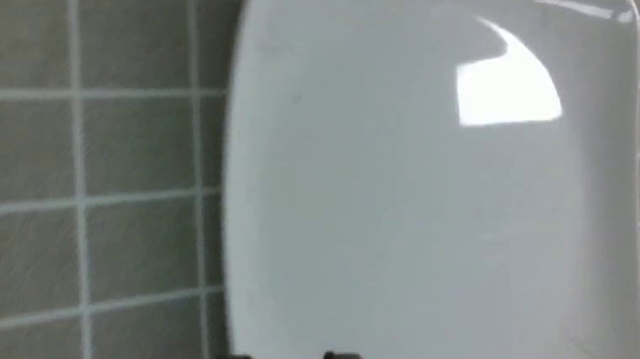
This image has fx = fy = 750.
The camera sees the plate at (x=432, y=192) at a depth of 14.1 inches.
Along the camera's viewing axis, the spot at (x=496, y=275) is 14.9 inches out.
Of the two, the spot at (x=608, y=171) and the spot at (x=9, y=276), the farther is the spot at (x=608, y=171).
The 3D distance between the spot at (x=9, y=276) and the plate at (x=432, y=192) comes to 7.6 inches.
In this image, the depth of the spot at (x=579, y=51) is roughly 16.1 inches.
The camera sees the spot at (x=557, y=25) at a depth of 15.8 inches.
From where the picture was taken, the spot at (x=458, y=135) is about 14.5 inches away.
